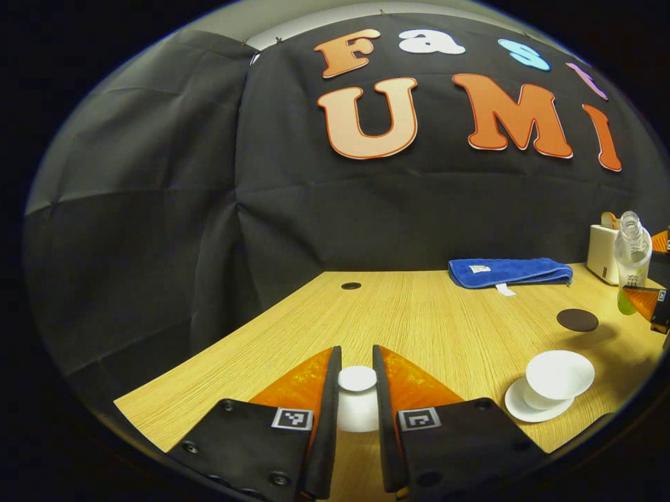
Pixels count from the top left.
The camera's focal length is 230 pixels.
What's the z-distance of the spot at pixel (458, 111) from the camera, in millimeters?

About 463 millimeters

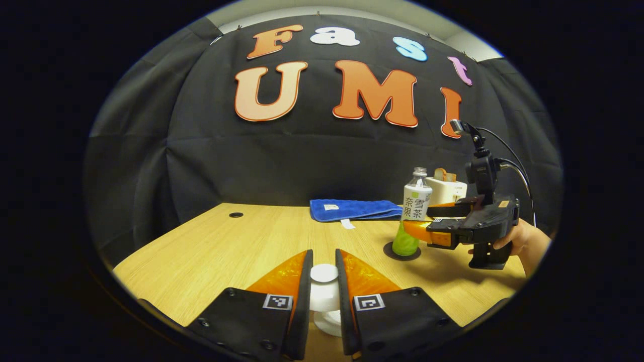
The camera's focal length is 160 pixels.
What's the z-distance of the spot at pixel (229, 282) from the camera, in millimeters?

About 206 millimeters

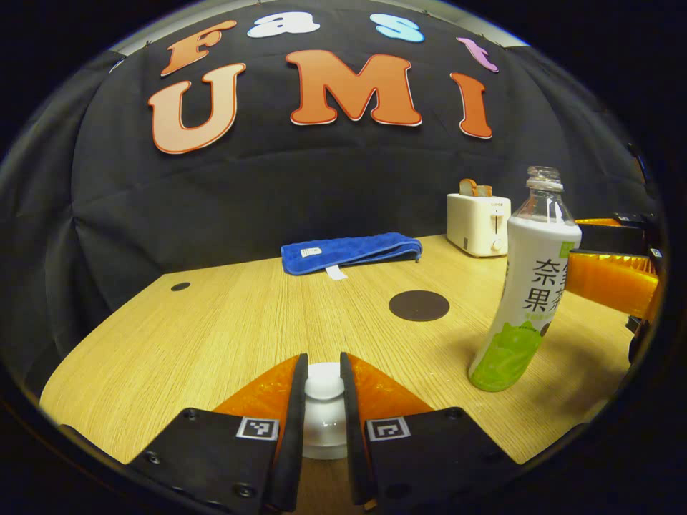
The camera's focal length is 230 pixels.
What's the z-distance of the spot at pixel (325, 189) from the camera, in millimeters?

About 588 millimeters

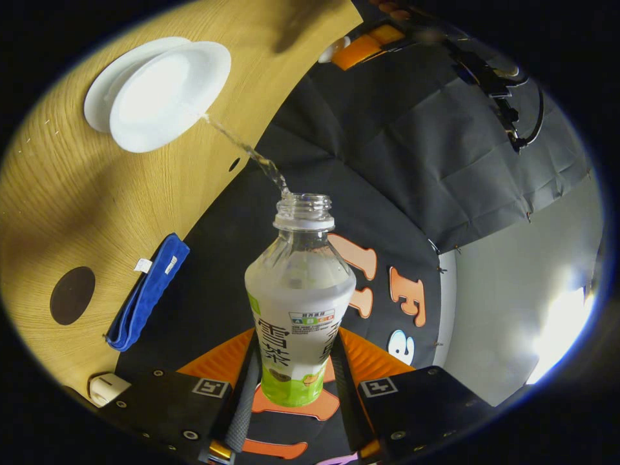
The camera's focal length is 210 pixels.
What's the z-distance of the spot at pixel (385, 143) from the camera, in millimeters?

About 836 millimeters

